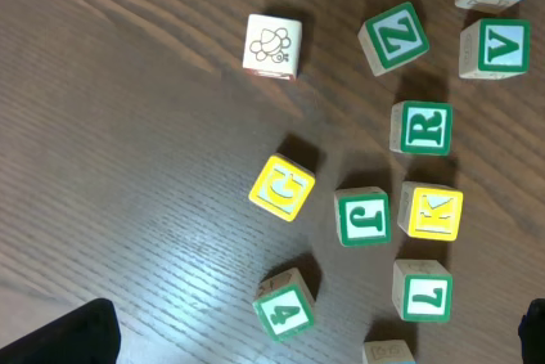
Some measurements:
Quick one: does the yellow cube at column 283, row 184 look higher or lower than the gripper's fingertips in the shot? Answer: Higher.
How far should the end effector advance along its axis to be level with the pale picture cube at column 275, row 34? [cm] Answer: About 18 centimeters.
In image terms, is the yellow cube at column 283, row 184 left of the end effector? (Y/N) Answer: Y.
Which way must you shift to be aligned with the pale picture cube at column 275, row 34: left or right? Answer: Left.
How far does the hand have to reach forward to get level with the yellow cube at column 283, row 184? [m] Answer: About 0.15 meters.
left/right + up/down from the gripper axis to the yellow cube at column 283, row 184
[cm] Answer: Left: 2 centimeters, down: 4 centimeters.
